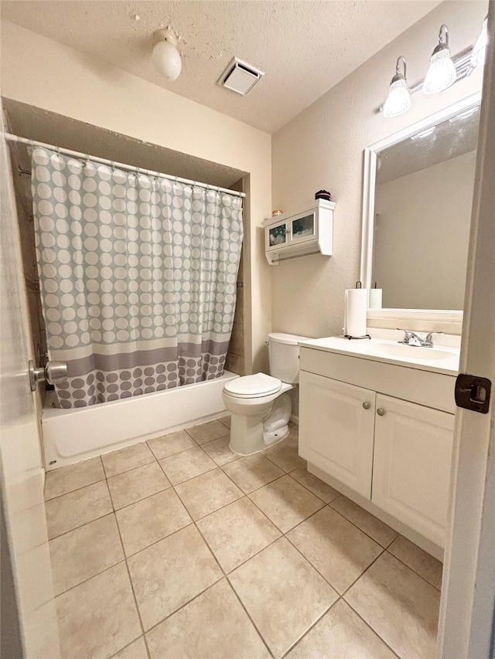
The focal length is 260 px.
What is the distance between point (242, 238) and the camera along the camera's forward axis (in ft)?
7.22

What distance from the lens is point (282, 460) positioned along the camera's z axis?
164cm

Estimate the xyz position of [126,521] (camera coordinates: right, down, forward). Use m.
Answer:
(-0.56, 0.89, 1.21)

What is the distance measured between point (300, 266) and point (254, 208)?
2.07 feet

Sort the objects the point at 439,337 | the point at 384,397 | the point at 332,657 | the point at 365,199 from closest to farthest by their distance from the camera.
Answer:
1. the point at 332,657
2. the point at 384,397
3. the point at 439,337
4. the point at 365,199

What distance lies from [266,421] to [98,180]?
1.92m

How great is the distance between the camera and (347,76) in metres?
1.59

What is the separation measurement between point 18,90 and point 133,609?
2332 millimetres

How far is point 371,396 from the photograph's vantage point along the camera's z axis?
1113mm

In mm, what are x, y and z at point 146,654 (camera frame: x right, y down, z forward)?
(-293, 946, 765)

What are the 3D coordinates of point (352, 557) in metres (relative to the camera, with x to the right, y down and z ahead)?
(0.41, 0.90, 1.04)

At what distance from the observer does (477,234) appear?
1.25ft

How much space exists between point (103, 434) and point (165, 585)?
103 centimetres

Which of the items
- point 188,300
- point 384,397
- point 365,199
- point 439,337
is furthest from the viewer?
point 188,300

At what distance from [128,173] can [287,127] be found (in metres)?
1.25

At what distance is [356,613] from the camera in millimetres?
862

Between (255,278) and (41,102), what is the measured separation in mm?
1615

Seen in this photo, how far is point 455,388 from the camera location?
1.33 ft

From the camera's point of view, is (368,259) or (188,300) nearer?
(368,259)

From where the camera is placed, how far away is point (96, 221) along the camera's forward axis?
1.65 meters

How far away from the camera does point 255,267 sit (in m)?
2.20

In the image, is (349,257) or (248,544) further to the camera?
(349,257)

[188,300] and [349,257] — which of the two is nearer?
[349,257]
